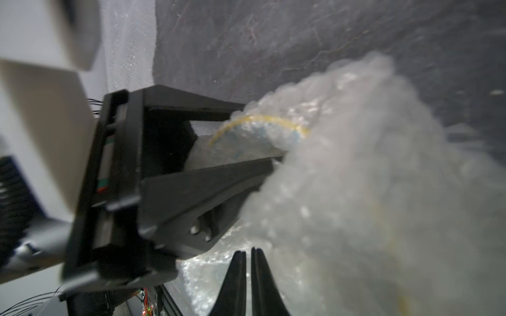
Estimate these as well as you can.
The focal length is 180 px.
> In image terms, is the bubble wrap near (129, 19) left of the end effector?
yes
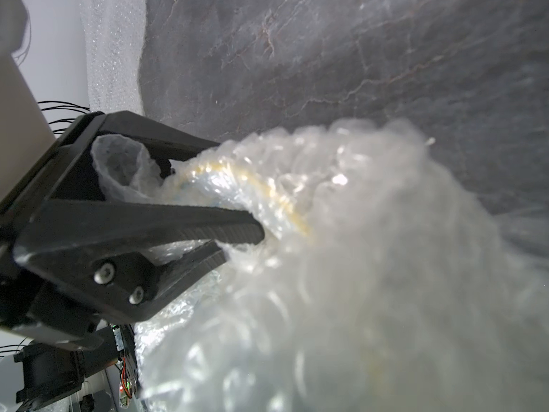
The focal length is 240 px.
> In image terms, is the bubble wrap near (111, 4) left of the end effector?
yes
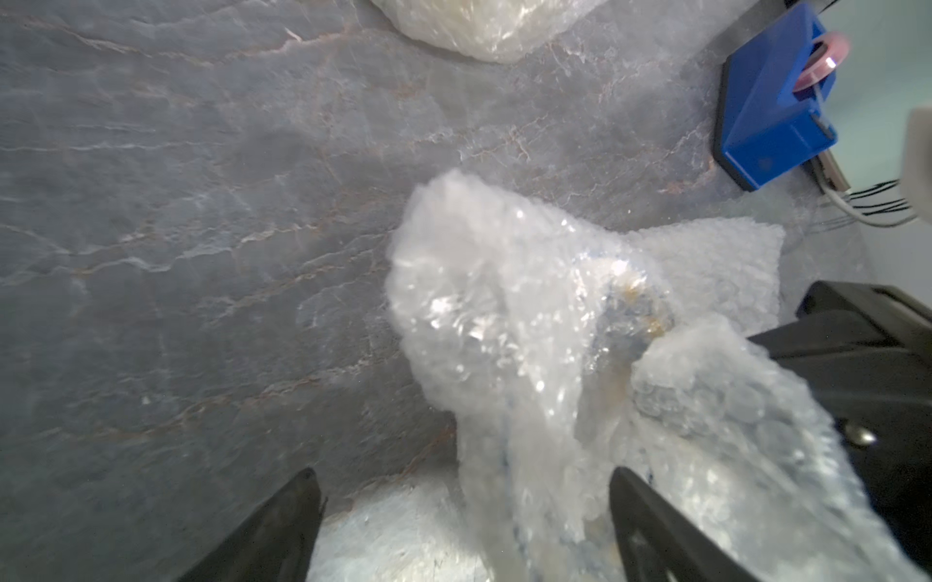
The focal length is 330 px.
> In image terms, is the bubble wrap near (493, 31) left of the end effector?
no
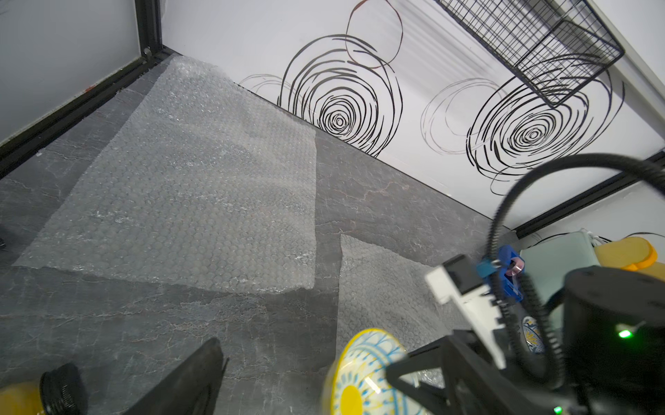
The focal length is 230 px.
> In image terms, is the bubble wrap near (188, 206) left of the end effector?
yes
